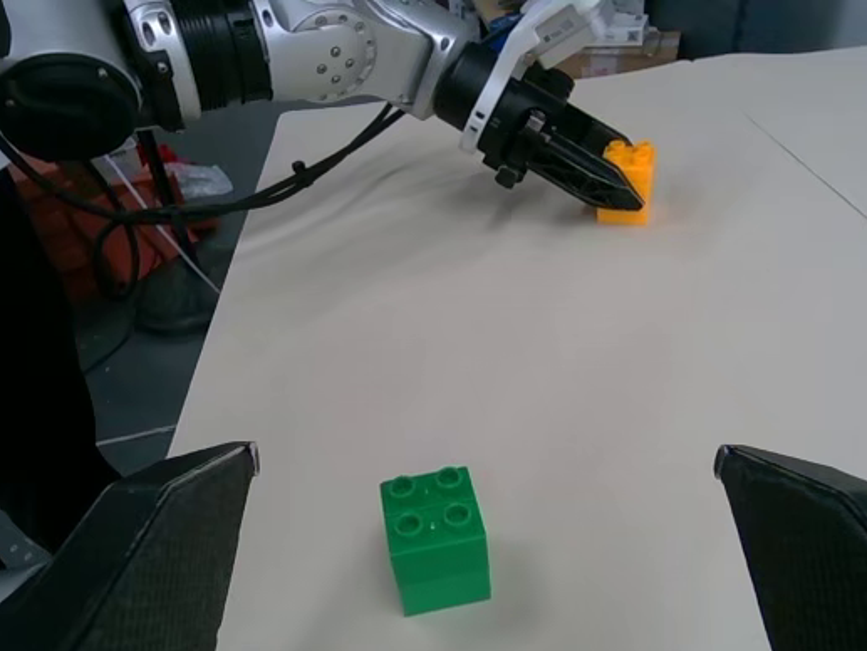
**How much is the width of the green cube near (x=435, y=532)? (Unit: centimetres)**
Somewhere near 2.9 cm.

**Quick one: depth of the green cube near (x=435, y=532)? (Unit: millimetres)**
206 mm.

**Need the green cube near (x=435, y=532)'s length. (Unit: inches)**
Approximately 1.8 in.

